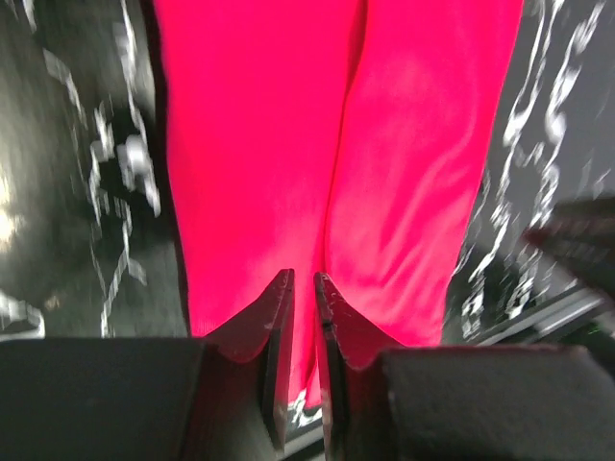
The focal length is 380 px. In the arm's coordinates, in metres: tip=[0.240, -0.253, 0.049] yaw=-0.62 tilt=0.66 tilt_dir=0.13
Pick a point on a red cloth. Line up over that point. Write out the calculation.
Red cloth: pixel (332, 120)
Where the gripper would land: (267, 246)
Error right in the picture ≈ 0.033 m
Error up in the picture ≈ 0.055 m
Picture right, in the arm's axes = (cos(yaw), sin(yaw)) = (cos(-0.62), sin(-0.62)) = (0.814, -0.581)
Picture up, in the arm's axes = (-sin(yaw), cos(yaw)) = (0.581, 0.814)
Move = error right × picture right + error up × picture up = 0.033 × (0.814, -0.581) + 0.055 × (0.581, 0.814) = (0.059, 0.026) m
New position = tip + move = (0.240, -0.253) + (0.059, 0.026) = (0.299, -0.227) m
Length of the move = √(0.059² + 0.026²) = 0.064 m
Already lined up (within 0.02 m)? 0.064 ≥ 0.02, so no
